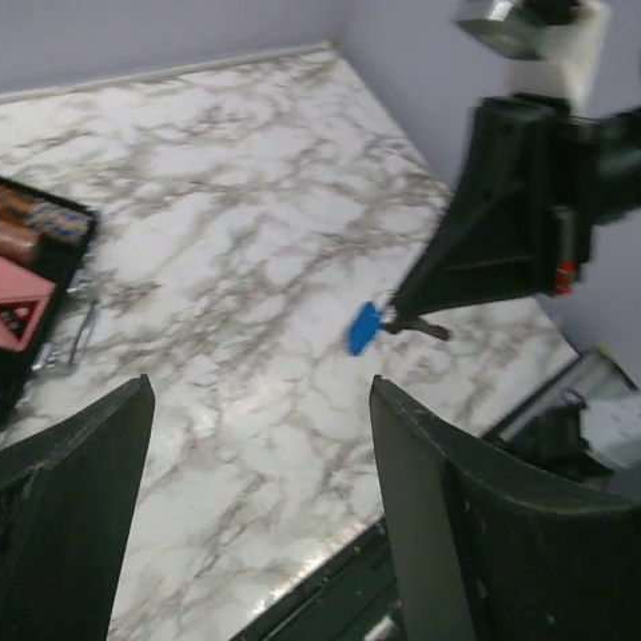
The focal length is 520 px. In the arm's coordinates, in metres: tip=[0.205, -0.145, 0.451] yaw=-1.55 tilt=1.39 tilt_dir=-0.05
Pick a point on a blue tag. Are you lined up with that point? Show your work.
Blue tag: pixel (369, 319)
Where the gripper would land, going straight down: (130, 550)
Error right in the image ≈ 0.097 m
Error up in the image ≈ 0.098 m
Image right, in the arm's axes = (cos(yaw), sin(yaw)) = (cos(-1.55), sin(-1.55)) = (0.021, -1.000)
Image up, in the arm's axes = (-sin(yaw), cos(yaw)) = (1.000, 0.021)
Move = error right × image right + error up × image up = 0.097 × (0.021, -1.000) + 0.098 × (1.000, 0.021) = (0.100, -0.095) m
New position = tip + move = (0.205, -0.145) + (0.100, -0.095) = (0.305, -0.240) m
Distance to move = √(0.100² + (-0.095)²) = 0.138 m
Lined up (within 0.02 m)? 0.138 ≥ 0.02, so no
